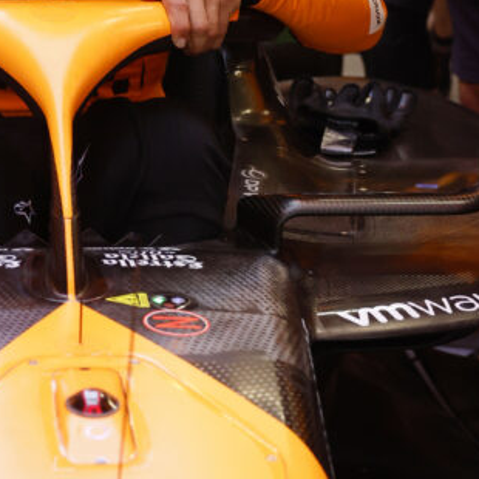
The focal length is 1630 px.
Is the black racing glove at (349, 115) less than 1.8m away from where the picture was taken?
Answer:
Nope.
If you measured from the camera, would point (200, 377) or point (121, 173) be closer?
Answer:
point (200, 377)
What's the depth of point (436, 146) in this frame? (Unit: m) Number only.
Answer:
2.34
